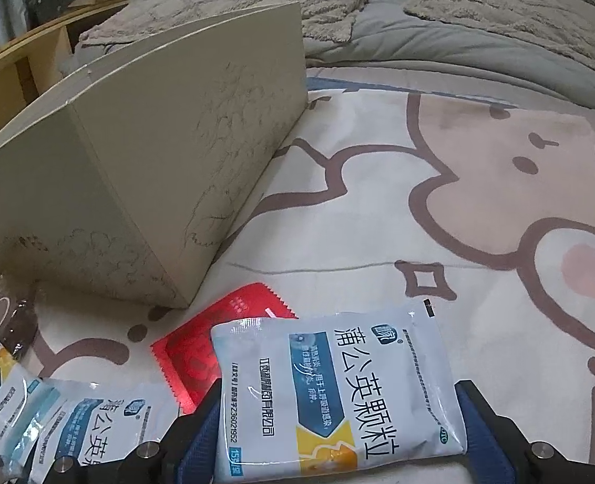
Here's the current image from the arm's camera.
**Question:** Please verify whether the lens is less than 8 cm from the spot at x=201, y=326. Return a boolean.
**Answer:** False

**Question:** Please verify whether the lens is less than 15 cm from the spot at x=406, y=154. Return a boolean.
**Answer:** False

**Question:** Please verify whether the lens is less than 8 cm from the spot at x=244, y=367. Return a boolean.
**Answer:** False

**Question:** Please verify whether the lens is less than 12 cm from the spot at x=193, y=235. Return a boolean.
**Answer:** False

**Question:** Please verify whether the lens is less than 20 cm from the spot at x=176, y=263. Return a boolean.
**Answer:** True

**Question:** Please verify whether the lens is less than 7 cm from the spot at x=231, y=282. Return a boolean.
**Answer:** False

